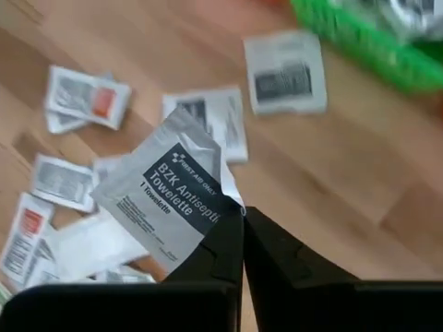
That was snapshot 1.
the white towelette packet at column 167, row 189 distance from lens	4 in.
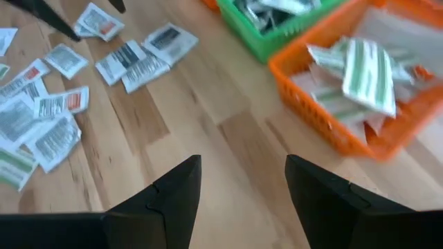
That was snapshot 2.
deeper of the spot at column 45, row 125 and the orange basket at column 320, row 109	The spot at column 45, row 125.
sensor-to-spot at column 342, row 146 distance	7 in.
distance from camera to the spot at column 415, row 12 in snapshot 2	8 in.
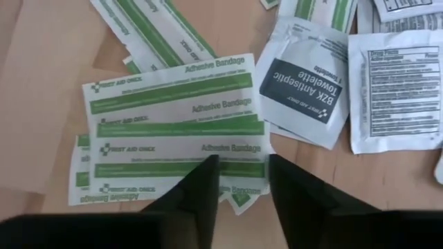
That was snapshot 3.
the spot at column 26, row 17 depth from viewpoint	4 in.
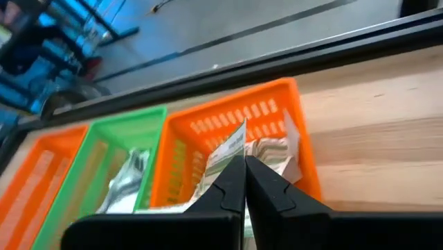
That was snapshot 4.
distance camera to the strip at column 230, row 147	5 in.
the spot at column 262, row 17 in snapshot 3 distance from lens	3 in.
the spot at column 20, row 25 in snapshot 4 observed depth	76 in.
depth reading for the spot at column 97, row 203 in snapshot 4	9 in.
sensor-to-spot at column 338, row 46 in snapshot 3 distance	3 in.
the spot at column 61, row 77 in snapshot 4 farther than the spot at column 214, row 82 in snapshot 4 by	85 in.
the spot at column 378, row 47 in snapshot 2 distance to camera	8 in.
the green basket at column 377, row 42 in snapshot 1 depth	6 in.
